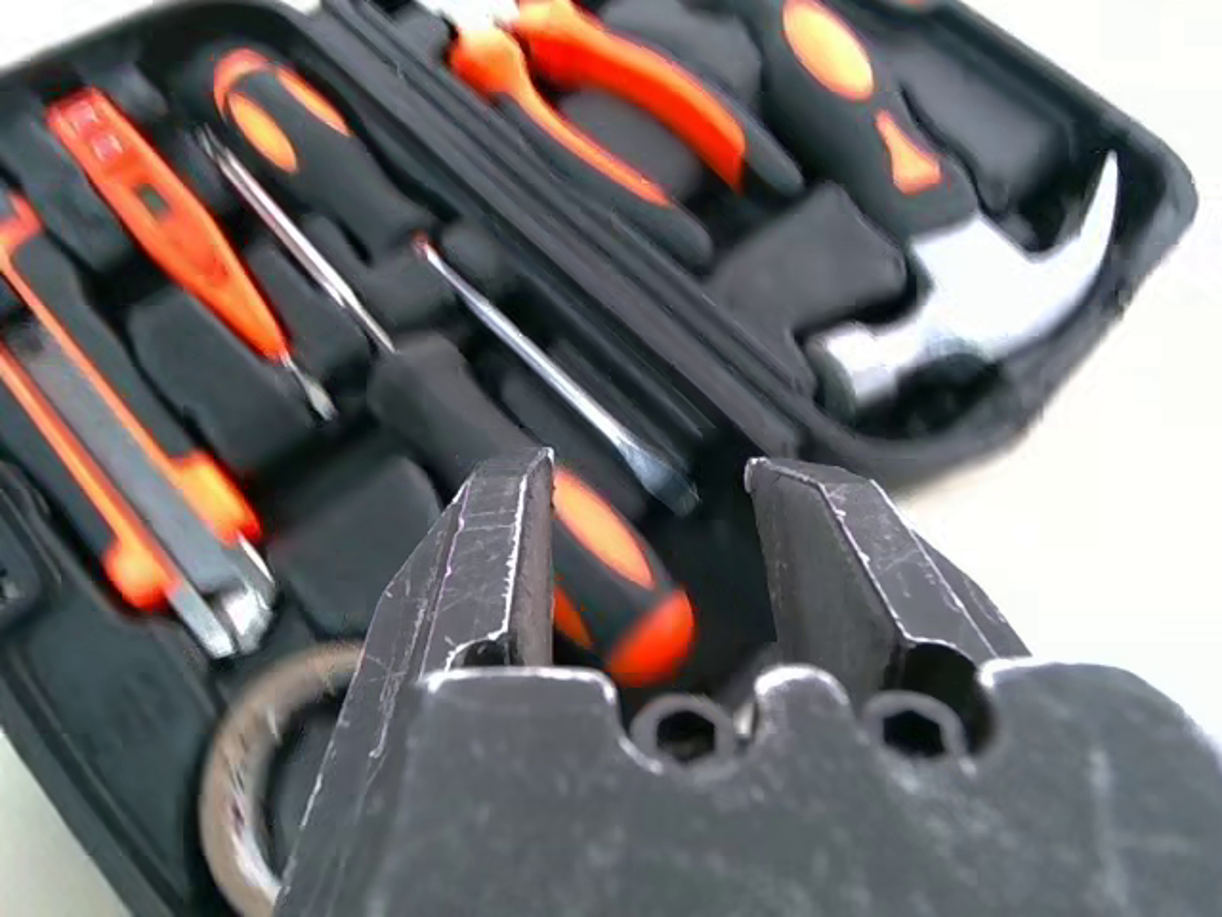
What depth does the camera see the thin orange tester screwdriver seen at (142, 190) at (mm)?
In camera coordinates, the thin orange tester screwdriver seen at (142, 190) has a depth of 186 millimetres.
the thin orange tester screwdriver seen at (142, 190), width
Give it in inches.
The real width of the thin orange tester screwdriver seen at (142, 190) is roughly 0.6 inches.
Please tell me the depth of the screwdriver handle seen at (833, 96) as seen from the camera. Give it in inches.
The screwdriver handle seen at (833, 96) has a depth from the camera of 7.9 inches.
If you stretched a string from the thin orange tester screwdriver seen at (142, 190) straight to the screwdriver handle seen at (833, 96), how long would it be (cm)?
A straight line from the thin orange tester screwdriver seen at (142, 190) to the screwdriver handle seen at (833, 96) would be 17.8 centimetres long.
